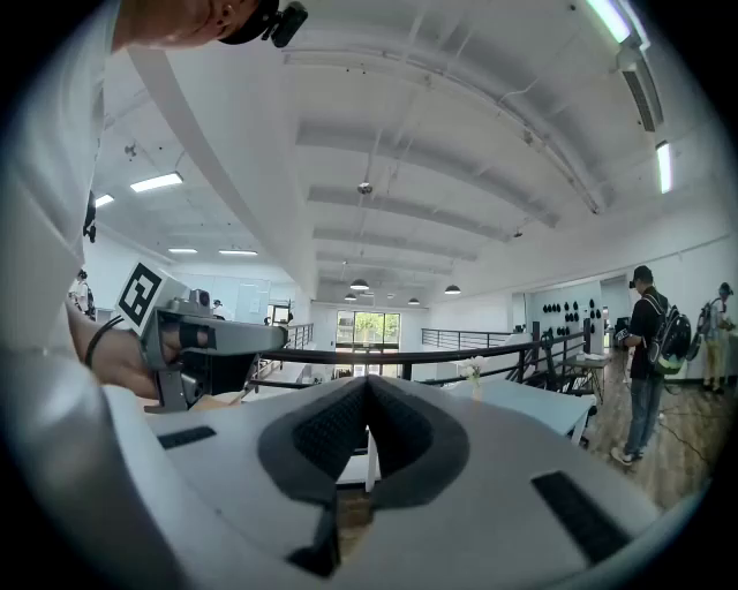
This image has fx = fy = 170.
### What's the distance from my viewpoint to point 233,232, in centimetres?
374.6

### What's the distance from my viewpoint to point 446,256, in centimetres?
552.0

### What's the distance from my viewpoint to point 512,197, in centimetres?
259.4

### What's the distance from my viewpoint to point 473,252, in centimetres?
563.9

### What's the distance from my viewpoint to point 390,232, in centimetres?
486.0

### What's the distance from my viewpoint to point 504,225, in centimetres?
372.8

